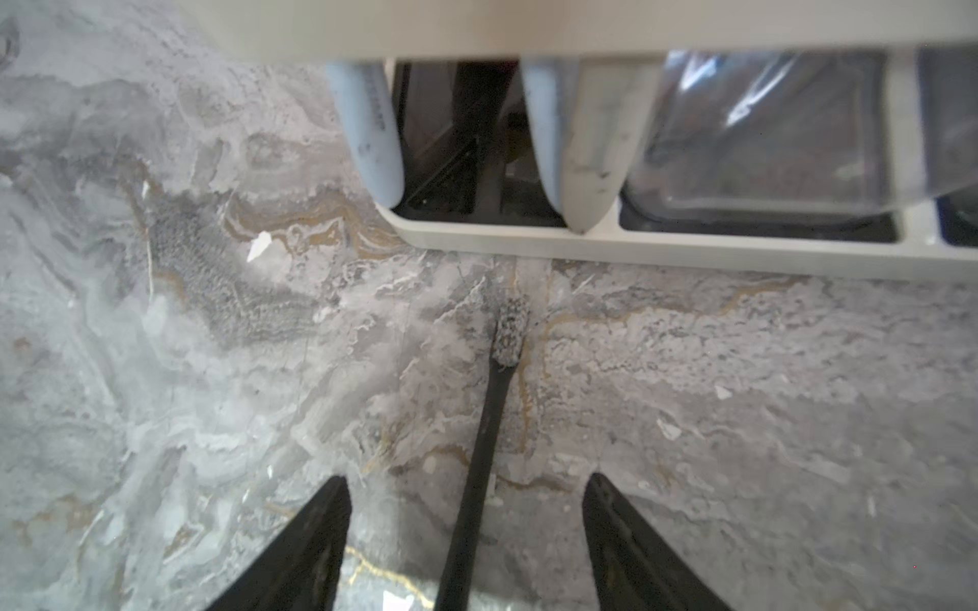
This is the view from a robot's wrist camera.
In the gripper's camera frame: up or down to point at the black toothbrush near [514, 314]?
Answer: up
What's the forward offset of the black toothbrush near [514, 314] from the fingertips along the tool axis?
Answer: 0.042 meters
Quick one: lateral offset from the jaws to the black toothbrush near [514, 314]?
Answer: right: 0.015 meters
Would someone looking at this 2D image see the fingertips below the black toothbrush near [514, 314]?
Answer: yes
